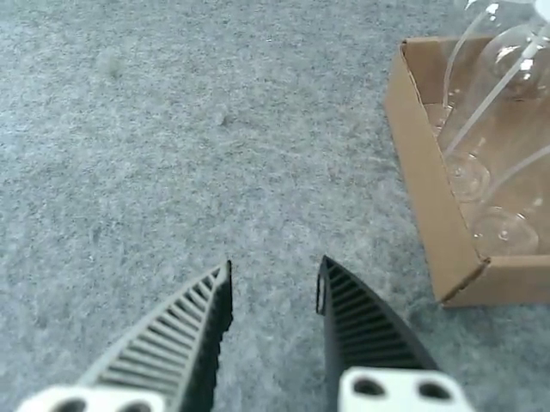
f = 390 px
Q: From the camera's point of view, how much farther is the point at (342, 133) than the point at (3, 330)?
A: roughly 0.069 m
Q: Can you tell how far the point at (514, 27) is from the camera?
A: roughly 0.168 m
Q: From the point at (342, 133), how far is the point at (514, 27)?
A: roughly 0.119 m
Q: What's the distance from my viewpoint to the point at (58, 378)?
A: roughly 0.188 m
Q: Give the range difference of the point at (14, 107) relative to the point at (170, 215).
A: roughly 0.054 m
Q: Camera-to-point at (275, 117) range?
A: roughly 0.280 m
